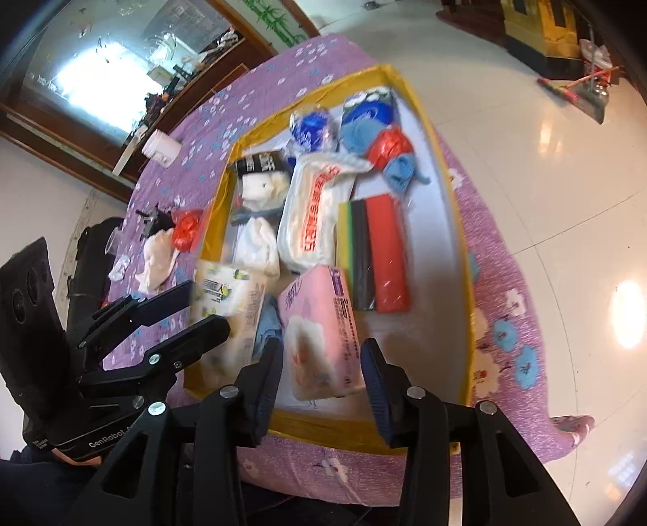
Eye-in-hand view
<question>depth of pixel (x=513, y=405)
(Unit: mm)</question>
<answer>99</answer>
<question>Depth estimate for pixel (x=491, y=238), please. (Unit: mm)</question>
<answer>140</answer>
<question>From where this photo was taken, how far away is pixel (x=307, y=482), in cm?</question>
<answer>14.6</answer>
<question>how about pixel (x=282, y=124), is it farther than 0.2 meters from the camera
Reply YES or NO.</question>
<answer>YES</answer>
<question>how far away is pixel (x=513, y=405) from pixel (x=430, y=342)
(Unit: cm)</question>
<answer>7.2</answer>
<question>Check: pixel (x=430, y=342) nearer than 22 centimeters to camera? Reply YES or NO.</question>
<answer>YES</answer>
